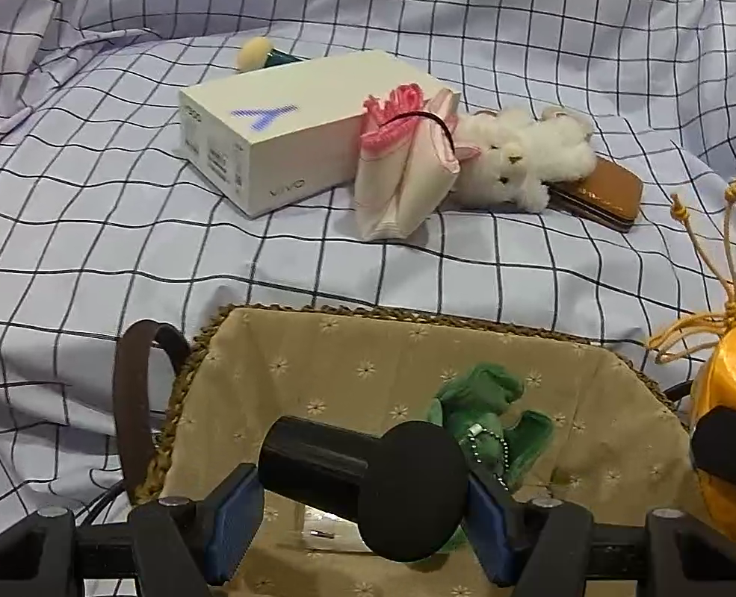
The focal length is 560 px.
Operator: Need depth of the spot at (397, 486) from the camera. Report lengths in millimeters.
Robot: 136 millimeters.
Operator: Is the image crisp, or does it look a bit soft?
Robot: A bit soft and grainy
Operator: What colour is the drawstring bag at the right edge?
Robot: Yellow-orange
Operator: Let me know the depth of point (616, 260). Report lengths in millimeters.
Robot: 336 millimeters.
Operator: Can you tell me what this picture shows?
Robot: A gripper holds a black object with a rounded end over a fabric-lined basket, with a white box, a white plush toy and other small items on a checked sheet behind it.
Operator: Find the depth of the box at (300, 136). Report lengths in millimeters.
Robot: 313 millimeters.
